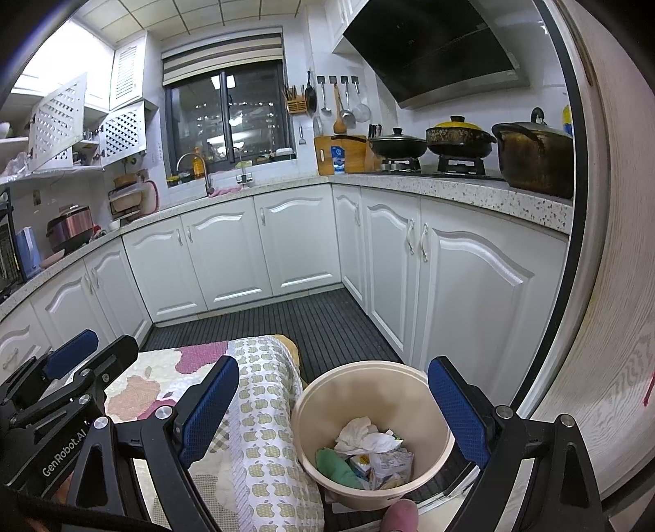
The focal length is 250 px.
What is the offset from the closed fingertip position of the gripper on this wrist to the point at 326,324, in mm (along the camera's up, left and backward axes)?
(-152, 19, -1253)

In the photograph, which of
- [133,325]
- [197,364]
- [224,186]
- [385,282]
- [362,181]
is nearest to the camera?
[197,364]

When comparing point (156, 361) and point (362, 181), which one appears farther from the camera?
point (362, 181)

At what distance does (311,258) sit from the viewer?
1.586 metres

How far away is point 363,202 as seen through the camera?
1018 mm

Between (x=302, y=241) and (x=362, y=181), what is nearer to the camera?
(x=362, y=181)

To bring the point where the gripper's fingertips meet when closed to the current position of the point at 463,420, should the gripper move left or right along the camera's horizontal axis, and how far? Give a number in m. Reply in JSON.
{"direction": "right", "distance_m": 0.050}

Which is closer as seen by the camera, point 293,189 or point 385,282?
point 385,282

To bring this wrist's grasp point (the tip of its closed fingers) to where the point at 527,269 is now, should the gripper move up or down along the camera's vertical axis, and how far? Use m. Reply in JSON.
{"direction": "up", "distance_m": 0.073}

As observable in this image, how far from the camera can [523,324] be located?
0.368 m

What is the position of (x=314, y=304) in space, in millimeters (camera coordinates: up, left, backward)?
(-88, 97, -1577)

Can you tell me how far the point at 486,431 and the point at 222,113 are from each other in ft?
7.697

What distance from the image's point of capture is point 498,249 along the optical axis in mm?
405

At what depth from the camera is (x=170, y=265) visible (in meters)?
1.351

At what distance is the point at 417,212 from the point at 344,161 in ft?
3.706

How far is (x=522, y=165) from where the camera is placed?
1.132ft

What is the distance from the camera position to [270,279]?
5.178 feet

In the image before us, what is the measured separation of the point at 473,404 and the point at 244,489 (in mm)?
267

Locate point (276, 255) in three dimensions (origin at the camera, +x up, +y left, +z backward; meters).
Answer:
(0.217, 0.329, -1.519)

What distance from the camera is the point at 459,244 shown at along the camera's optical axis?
520 mm

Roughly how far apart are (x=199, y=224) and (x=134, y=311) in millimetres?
703

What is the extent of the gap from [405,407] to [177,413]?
0.483 m

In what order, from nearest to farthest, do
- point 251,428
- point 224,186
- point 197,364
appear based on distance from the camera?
point 251,428, point 197,364, point 224,186

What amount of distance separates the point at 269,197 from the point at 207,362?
1165 mm

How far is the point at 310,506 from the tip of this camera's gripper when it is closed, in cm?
24.9

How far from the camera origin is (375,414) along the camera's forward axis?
50.9 centimetres

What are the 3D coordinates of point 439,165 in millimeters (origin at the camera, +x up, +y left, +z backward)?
(463, -404, -789)
